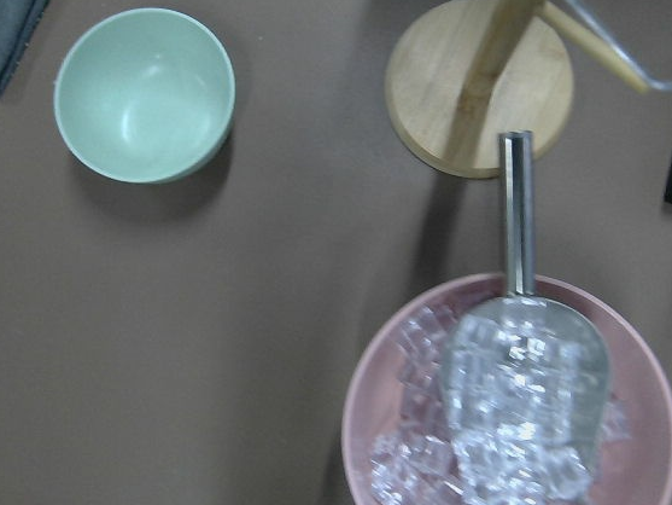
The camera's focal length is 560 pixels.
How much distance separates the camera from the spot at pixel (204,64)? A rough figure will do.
450 mm
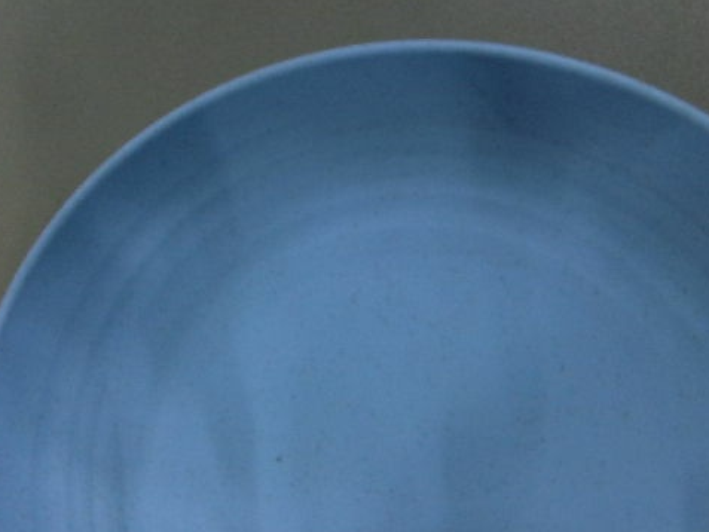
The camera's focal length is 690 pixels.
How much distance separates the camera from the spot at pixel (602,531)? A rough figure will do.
167 mm
